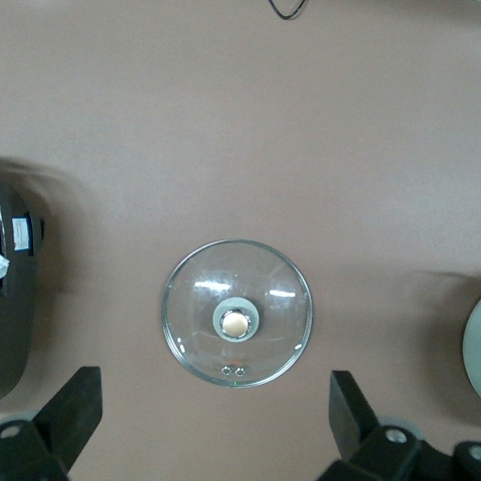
The fingertips would come level with the lid at pixel (235, 305) after a forward move of 421 mm.
